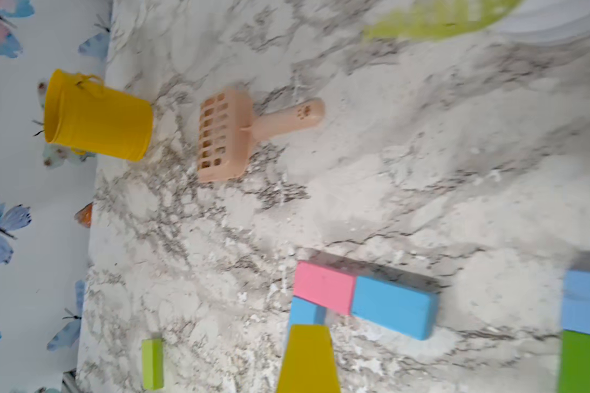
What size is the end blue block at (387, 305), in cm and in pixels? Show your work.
Actual size: about 5.8 cm
Opposite edges: (353, 296), (434, 319)
Size in pixels = sqrt((434 - 353)^2 + (319 - 296)^2) = 84 px
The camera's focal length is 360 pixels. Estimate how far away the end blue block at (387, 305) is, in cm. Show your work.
Depth = focal length * actual size / size in pixels = 360 * 5.8 / 84 = 24.9 cm
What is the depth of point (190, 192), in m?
0.458
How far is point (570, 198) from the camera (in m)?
0.198
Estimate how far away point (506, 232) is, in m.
0.218
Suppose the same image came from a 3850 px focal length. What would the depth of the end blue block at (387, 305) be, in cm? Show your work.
Depth = focal length * actual size / size in pixels = 3850 * 5.8 / 84 = 265.8 cm
